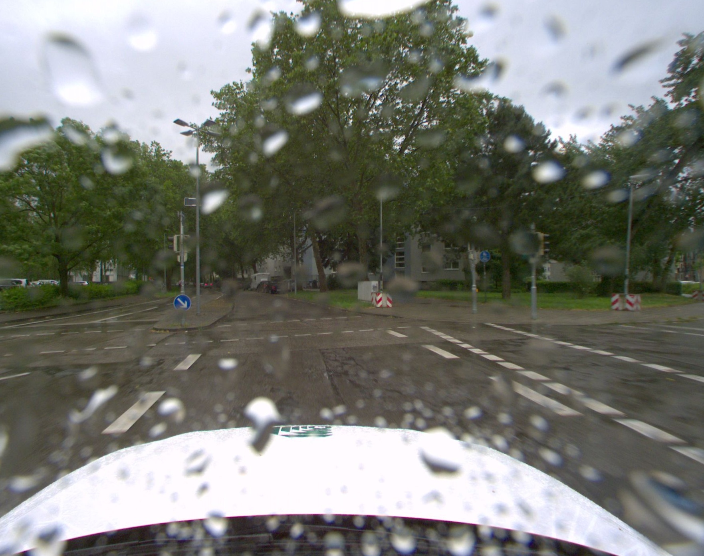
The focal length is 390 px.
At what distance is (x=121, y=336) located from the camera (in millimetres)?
10580

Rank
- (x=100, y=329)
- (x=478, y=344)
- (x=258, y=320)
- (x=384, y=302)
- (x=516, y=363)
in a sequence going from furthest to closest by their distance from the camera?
1. (x=384, y=302)
2. (x=258, y=320)
3. (x=100, y=329)
4. (x=478, y=344)
5. (x=516, y=363)

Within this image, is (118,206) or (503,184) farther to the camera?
(118,206)

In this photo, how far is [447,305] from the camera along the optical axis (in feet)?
67.7

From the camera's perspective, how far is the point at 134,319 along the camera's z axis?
12229 mm

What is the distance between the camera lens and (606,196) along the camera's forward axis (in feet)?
115

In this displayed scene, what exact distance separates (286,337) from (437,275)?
154 feet

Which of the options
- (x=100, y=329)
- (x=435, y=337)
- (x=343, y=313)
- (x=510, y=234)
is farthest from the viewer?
(x=510, y=234)

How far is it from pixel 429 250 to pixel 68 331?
49301 millimetres

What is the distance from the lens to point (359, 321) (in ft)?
47.4

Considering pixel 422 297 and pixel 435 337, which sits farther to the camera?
pixel 422 297

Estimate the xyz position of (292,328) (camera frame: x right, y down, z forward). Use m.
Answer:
(-1.96, 1.61, 12.25)

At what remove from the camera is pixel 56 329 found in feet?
39.4

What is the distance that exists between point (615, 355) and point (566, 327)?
4940mm

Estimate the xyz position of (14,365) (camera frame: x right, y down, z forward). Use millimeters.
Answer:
(-6576, 1690, 6626)

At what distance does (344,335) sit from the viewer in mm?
10715

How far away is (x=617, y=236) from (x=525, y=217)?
16.2 metres

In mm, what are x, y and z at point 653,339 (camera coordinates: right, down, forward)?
(6959, 1433, 10313)

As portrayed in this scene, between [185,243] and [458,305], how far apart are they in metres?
45.1

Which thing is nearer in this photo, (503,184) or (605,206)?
(503,184)

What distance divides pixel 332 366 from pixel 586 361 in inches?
173

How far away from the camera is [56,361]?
699 centimetres

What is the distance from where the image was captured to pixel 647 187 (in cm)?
2916
